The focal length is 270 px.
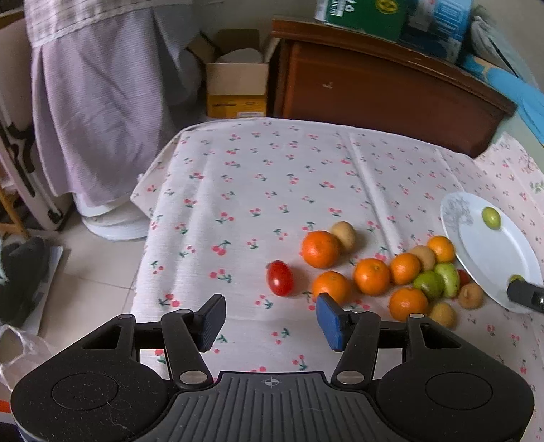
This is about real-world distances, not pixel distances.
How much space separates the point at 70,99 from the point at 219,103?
316 mm

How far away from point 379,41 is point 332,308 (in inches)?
15.07

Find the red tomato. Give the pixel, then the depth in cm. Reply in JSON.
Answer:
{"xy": [279, 278], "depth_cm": 20.4}

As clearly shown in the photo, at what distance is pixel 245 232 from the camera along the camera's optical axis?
25.2 cm

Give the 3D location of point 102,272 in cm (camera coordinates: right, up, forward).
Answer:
(-41.8, -12.2, 55.4)

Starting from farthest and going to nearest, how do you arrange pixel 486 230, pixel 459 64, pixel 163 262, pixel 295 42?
1. pixel 459 64
2. pixel 295 42
3. pixel 486 230
4. pixel 163 262

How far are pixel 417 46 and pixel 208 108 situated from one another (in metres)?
0.530

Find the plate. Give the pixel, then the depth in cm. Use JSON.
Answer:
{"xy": [494, 254], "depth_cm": 26.3}

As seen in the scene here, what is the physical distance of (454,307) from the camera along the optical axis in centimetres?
21.0

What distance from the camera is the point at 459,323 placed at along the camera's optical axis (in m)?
0.199

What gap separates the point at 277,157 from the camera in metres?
0.345

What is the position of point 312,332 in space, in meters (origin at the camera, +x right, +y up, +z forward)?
(0.031, -0.085, 0.190)

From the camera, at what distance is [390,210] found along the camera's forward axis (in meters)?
0.296

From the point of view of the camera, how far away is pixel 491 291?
21.3cm

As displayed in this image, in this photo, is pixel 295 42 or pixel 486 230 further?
pixel 295 42

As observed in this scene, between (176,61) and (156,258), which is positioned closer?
(156,258)

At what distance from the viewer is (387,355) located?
0.178 m

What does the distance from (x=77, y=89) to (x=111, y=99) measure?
0.074 m

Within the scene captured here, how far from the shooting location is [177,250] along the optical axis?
0.228m
